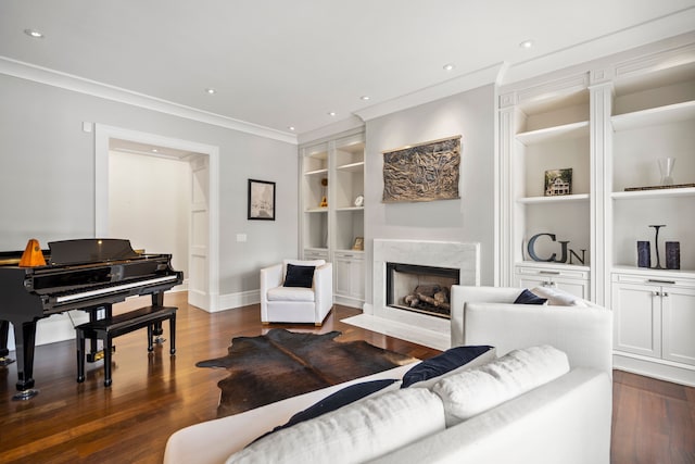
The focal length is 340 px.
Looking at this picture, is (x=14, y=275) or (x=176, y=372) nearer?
(x=14, y=275)

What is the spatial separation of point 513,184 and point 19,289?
13.6 ft

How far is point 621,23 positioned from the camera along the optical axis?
261 cm

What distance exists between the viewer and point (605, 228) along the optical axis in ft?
9.59

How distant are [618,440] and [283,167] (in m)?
5.14

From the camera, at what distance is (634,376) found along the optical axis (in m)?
2.75

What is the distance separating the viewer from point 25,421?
2096 mm

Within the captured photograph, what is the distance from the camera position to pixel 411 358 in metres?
3.13

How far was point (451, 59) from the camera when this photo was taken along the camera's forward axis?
3.19 metres

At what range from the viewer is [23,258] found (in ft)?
8.57

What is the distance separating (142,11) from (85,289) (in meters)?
2.11

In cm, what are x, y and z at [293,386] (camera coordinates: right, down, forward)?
(-40, 115, 253)

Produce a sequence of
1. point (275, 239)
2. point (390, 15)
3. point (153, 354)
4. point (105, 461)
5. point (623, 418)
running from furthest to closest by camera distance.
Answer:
1. point (275, 239)
2. point (153, 354)
3. point (390, 15)
4. point (623, 418)
5. point (105, 461)

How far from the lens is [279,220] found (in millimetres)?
5688

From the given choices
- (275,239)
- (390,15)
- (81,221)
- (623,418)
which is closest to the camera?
(623,418)

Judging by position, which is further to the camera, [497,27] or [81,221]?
[81,221]

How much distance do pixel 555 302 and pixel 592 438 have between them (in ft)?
3.81

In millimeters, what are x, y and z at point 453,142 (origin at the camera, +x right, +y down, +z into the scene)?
(1168, -982, 3760)

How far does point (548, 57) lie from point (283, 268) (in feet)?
12.4

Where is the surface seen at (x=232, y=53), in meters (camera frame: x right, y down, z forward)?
(-1.04, -1.61, 3.08)

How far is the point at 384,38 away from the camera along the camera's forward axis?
2832 mm

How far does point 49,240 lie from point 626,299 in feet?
17.9
